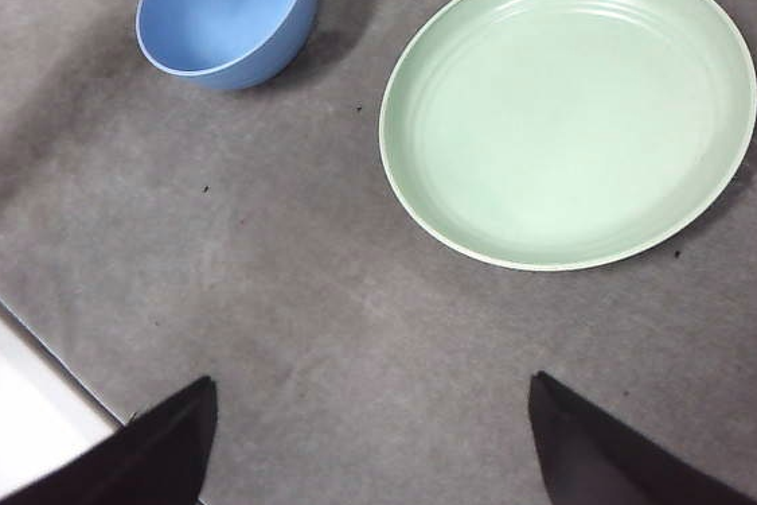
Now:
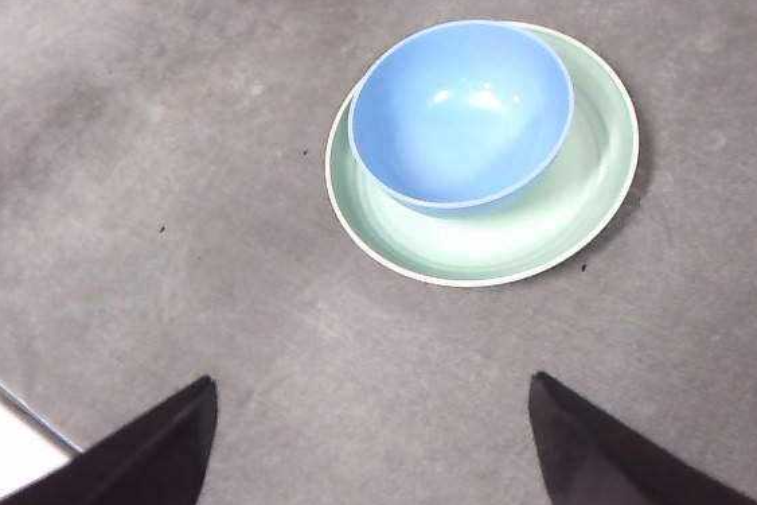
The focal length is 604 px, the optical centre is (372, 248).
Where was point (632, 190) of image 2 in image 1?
[744, 164]
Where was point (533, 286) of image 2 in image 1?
[613, 272]
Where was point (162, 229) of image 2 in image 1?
[205, 189]
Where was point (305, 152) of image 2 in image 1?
[359, 109]
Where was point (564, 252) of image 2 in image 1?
[653, 237]
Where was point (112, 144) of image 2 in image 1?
[159, 95]
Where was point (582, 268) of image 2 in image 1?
[676, 255]
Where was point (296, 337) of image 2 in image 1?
[340, 314]
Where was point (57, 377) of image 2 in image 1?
[96, 339]
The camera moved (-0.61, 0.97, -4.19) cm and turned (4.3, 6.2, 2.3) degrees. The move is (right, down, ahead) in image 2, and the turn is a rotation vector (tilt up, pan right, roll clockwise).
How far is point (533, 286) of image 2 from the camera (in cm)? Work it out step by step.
Match in image 1: (613, 272)
Lens distortion: small
Without the rotation = (613, 272) rotated by (-4.3, -6.2, -2.3) degrees = (543, 308)
Disparity in y = 308 - 286 = 22 px
Pixels from centre = 308 - 248 = 60 px
Depth = (focal length * move down - pixels from centre * move ahead) / disparity = (604 * 0.97 - 60 * (-4.19)) / 22 = (585.88 - (-251.4)) / 22 = 837.28 / 22 = 38.1 cm
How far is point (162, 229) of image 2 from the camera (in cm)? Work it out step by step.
Match in image 1: (205, 189)
Lens distortion: small
Without the rotation = (205, 189) rotated by (-4.3, -6.2, -2.3) degrees = (132, 242)
Disparity in x = 132 - 162 = -30 px
Pixels from centre = 132 - 372 = -240 px
Depth = (focal length * move right - pixels from centre * move ahead) / disparity = (604 * (-0.61) - (-240) * (-4.19)) / (-30) = (-368.44 - 1005.6) / (-30) = -1374.04 / (-30) = 45.8 cm
